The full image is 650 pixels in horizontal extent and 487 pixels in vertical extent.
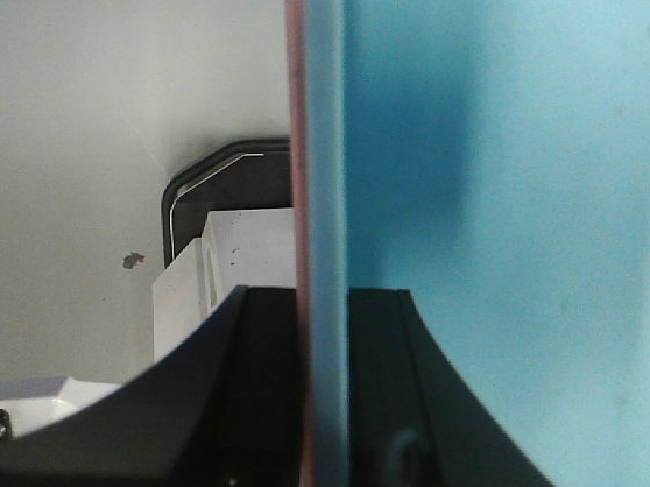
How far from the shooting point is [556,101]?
161mm

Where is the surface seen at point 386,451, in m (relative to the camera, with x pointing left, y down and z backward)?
(-0.008, 0.027, -0.077)

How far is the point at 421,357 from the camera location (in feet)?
0.30

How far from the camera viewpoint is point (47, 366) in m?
1.04

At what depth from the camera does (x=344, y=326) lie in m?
0.10

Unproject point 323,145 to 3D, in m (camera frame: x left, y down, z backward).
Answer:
(0.000, -0.018, -0.104)

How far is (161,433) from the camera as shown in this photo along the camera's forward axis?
0.07 metres

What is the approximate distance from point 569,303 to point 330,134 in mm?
106

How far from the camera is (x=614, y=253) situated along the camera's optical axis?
0.17m

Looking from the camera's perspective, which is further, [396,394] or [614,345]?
[614,345]

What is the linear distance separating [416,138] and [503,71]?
30mm

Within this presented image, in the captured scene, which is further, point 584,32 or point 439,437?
point 584,32

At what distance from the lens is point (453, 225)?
0.16m

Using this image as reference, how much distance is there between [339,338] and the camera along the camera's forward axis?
0.318ft

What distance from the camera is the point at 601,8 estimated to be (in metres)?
0.16

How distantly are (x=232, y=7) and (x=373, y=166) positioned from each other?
2.857 ft

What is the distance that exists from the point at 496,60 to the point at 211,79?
846 mm

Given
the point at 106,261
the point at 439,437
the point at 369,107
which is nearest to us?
the point at 439,437

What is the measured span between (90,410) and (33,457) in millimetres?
11

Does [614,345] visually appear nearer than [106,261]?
Yes

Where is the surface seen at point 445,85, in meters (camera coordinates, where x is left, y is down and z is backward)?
(-0.033, -0.043, -0.156)

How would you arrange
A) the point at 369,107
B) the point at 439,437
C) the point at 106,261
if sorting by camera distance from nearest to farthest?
the point at 439,437
the point at 369,107
the point at 106,261
